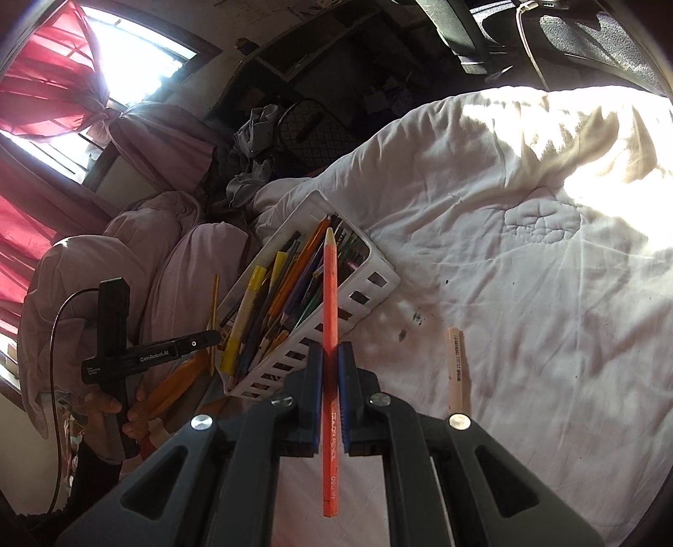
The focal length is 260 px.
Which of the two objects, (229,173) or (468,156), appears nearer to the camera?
(468,156)

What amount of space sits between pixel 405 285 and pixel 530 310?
13.0cm

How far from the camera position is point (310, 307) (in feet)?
0.870

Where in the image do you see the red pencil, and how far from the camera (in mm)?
[329,303], 130 mm

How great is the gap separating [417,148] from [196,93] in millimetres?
917

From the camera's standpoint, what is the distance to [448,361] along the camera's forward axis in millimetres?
180

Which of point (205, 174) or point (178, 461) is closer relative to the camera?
point (178, 461)

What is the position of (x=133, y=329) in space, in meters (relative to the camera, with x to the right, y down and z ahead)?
(-0.378, 0.089, 0.387)

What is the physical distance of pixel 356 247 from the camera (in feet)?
0.942

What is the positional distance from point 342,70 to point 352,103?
0.230 m

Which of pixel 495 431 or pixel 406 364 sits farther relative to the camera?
pixel 406 364

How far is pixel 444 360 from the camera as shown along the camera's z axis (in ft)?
0.610

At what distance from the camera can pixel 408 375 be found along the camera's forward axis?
0.202m

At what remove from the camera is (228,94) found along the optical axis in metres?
0.644

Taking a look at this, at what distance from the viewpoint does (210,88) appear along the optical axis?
2.160ft

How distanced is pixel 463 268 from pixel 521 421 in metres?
0.134

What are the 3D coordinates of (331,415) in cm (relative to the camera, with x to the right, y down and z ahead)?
(0.1, 5.9, 10.6)

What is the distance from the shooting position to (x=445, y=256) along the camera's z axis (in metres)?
0.222
